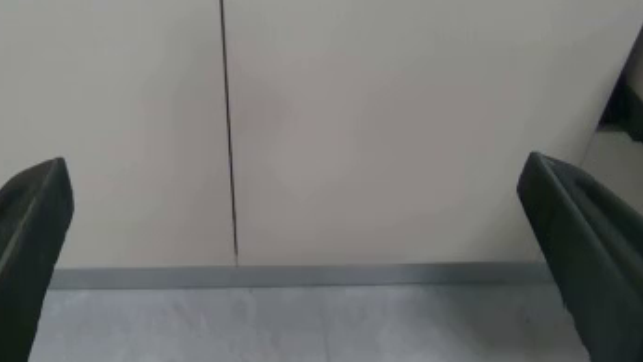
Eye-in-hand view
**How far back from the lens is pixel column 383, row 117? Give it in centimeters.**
65 cm

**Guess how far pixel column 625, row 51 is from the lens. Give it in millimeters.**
631 mm

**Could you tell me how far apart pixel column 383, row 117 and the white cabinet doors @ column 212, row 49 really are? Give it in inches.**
8 in

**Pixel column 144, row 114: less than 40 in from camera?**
yes

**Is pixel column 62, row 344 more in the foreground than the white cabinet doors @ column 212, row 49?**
no

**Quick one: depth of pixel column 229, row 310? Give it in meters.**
0.85 m

